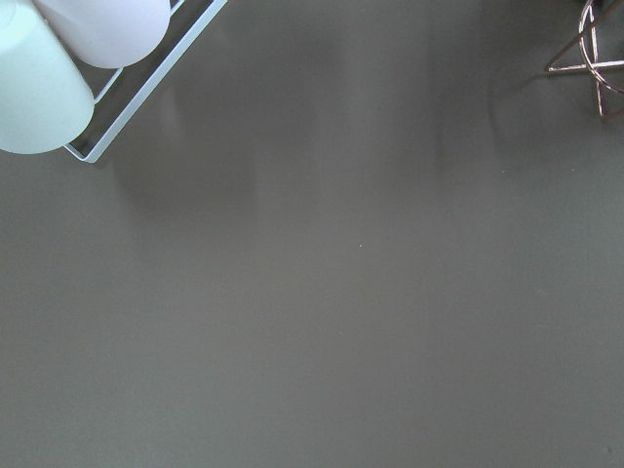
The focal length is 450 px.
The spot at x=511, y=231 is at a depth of 36.5 centimeters.
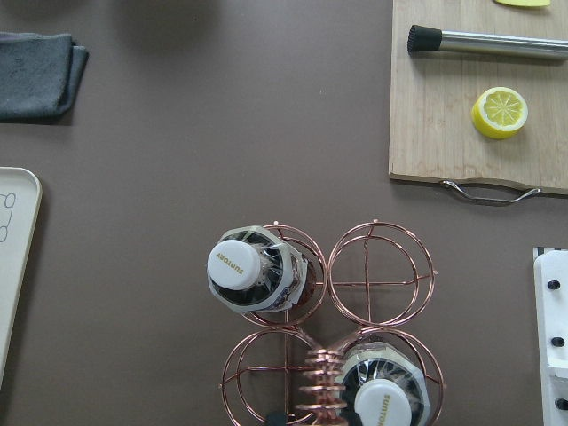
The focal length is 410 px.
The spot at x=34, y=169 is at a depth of 50.3 centimeters.
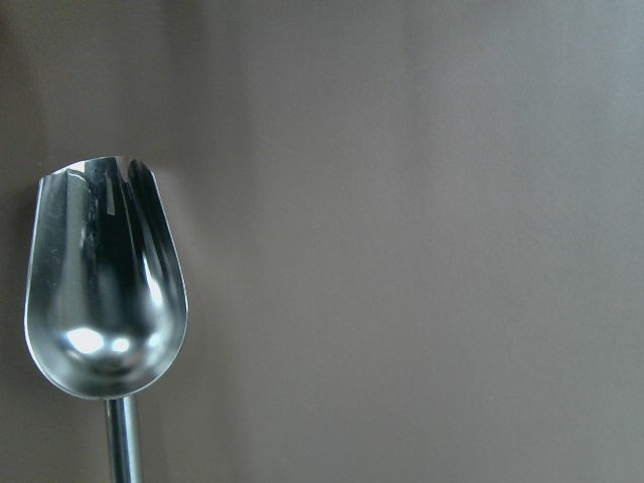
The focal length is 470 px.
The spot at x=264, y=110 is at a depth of 30.3 centimeters.
